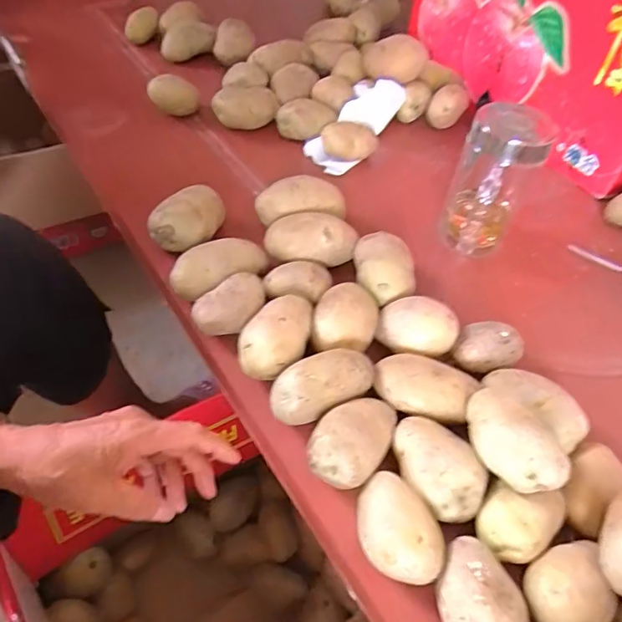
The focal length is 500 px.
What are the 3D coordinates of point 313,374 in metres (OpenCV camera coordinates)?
(0.002, 0.047, 0.375)

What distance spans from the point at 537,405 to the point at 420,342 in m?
0.10

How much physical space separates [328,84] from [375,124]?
0.09 meters

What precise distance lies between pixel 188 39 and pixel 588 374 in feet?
2.44

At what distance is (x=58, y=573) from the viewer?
0.54 metres

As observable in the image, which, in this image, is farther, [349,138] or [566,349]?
[349,138]

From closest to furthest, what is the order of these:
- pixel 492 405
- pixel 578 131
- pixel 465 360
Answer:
1. pixel 492 405
2. pixel 465 360
3. pixel 578 131

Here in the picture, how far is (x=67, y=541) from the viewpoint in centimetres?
53.3

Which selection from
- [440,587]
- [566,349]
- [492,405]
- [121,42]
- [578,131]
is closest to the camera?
[440,587]

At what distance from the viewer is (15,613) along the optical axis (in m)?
0.40

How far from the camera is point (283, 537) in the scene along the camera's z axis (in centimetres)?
63.9

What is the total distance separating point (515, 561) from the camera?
0.33 meters

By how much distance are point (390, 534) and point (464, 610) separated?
0.188 ft

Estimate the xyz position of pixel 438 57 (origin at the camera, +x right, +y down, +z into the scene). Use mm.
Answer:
(197, -393, 781)

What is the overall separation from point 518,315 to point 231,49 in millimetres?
586

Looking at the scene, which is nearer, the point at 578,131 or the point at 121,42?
the point at 578,131

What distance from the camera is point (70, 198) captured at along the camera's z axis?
2.972 ft

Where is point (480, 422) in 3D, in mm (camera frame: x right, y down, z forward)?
(119, 78, 354)

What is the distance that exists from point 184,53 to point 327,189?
1.478ft

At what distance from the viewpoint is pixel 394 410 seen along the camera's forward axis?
393 millimetres

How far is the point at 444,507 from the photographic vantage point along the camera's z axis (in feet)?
1.12

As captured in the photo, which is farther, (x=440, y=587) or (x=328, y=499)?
(x=328, y=499)

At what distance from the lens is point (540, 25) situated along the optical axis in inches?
24.10
